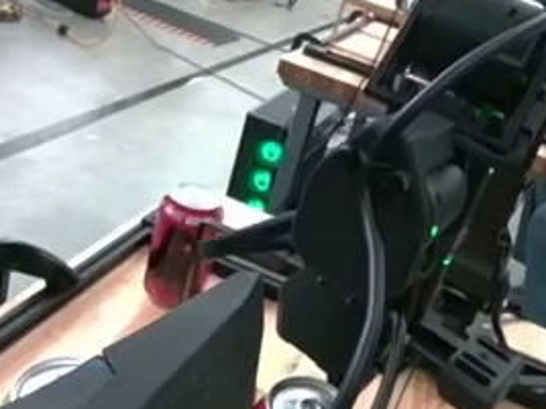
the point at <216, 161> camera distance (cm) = 315
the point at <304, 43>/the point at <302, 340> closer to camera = point at <302, 340>
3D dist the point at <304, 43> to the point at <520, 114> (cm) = 173
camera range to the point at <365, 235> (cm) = 28
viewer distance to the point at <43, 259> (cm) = 68
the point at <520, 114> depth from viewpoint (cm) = 30
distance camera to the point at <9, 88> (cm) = 333
